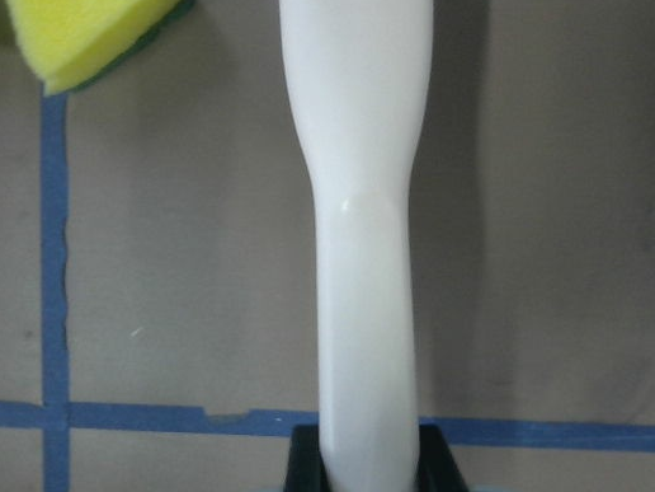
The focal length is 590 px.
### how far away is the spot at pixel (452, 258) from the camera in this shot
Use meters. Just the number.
0.206

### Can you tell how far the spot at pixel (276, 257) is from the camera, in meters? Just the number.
0.208

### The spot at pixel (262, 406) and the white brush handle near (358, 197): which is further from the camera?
spot at pixel (262, 406)

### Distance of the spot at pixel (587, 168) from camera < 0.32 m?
Yes.

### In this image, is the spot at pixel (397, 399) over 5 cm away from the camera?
Yes.

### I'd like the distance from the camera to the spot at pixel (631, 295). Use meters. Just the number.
0.205

